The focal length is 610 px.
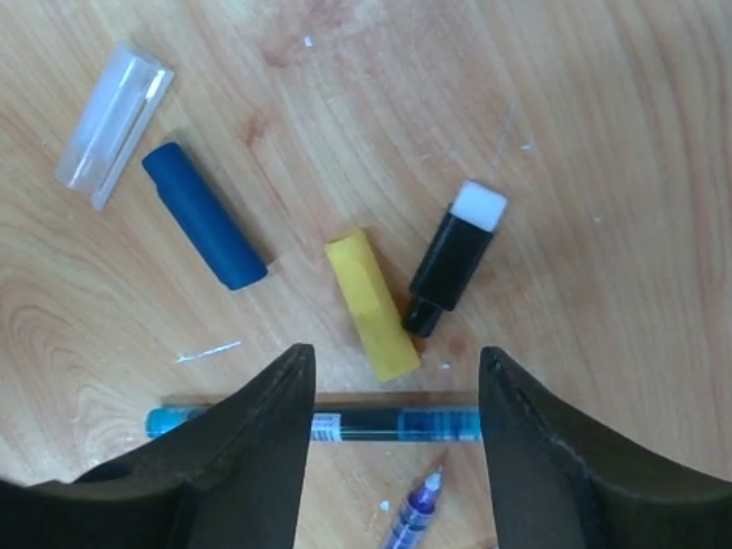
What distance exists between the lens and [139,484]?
67 millimetres

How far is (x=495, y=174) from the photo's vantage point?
151mm

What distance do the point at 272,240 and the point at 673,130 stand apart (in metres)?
0.105

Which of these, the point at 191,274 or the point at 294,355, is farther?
the point at 191,274

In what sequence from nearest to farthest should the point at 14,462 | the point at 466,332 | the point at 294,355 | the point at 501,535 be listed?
the point at 501,535 → the point at 294,355 → the point at 466,332 → the point at 14,462

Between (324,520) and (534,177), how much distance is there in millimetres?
123

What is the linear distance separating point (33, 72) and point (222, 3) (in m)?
0.057

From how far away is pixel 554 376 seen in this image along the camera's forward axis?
0.536 feet

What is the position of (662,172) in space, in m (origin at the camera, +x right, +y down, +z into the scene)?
(0.072, -0.025, 0.143)

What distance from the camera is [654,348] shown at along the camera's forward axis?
6.13 inches

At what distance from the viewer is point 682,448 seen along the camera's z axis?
16.3 cm

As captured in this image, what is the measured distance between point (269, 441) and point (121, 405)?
0.374ft

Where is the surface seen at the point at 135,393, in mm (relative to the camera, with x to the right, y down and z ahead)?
(-71, 37, 191)

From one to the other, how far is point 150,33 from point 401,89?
0.065 metres

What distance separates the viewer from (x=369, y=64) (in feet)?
0.488

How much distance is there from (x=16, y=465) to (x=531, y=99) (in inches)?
7.89

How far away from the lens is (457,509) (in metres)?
0.182

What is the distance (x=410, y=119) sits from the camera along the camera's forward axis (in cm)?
15.1

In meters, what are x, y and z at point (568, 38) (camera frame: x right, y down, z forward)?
(0.047, -0.055, 0.138)

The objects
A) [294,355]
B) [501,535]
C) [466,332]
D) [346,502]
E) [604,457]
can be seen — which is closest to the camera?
[604,457]

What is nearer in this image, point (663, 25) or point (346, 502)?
point (663, 25)

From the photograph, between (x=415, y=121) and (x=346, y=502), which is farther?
(x=346, y=502)

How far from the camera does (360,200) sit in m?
0.159
